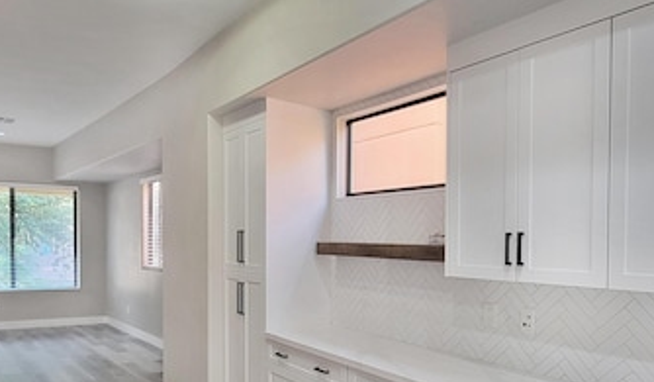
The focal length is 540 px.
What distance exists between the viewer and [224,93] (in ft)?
12.3

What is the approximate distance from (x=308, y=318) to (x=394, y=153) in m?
1.21

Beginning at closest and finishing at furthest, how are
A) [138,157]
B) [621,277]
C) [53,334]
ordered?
[621,277] → [138,157] → [53,334]

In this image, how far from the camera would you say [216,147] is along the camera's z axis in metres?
4.00

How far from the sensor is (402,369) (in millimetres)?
2484

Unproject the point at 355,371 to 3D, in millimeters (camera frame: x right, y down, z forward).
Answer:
(136, 908, 2660)

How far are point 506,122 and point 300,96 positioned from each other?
149cm

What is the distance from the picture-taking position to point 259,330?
3493 mm

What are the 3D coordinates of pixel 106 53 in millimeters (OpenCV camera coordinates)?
(-1709, -1046, 4129)

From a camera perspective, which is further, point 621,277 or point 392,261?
point 392,261

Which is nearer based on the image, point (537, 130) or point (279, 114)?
point (537, 130)

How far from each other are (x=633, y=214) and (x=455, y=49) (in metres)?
1.07

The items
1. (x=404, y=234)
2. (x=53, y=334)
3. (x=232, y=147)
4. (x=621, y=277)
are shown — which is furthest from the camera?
(x=53, y=334)

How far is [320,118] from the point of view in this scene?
3.81 m

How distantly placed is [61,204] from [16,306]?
1796mm

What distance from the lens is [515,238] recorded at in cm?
231

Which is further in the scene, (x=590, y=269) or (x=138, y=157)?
(x=138, y=157)

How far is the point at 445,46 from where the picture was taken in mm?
2704

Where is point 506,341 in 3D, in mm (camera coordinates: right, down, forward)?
(838, 728, 2637)

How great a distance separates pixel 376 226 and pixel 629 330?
1.51 m

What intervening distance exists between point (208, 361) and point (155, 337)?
3.44 meters

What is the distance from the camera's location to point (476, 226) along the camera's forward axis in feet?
8.08

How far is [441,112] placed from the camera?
3207mm
